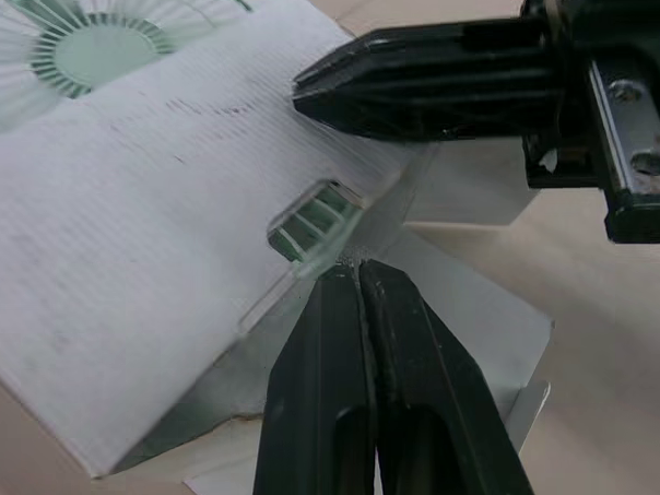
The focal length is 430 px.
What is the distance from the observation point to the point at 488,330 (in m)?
0.20

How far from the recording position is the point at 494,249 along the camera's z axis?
230 mm

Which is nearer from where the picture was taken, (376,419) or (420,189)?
(376,419)

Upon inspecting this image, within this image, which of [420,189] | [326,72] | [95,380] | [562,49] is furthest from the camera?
[420,189]

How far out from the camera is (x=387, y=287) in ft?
0.26

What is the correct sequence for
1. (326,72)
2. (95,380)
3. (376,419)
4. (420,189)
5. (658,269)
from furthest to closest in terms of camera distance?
1. (658,269)
2. (420,189)
3. (326,72)
4. (95,380)
5. (376,419)

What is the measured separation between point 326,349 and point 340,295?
1.4cm

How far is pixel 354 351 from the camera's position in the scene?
0.206 feet

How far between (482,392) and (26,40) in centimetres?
16.8

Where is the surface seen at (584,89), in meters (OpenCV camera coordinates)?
(0.063, -0.039, 0.107)

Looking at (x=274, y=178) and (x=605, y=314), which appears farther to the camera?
(x=605, y=314)

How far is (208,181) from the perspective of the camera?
0.403 feet

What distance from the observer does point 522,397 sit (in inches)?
7.46

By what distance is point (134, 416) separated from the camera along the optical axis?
0.284 ft

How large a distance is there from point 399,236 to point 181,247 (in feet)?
0.44

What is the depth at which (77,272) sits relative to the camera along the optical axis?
0.10 metres

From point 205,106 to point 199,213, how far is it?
41 millimetres

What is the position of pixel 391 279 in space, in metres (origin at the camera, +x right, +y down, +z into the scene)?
(0.012, 0.006, 0.085)

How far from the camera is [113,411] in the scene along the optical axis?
0.09 meters

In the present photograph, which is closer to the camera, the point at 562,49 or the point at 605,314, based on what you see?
the point at 562,49

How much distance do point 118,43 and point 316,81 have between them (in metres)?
0.07

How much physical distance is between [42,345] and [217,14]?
0.13m

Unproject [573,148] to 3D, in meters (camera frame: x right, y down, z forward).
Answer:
(0.071, -0.029, 0.127)
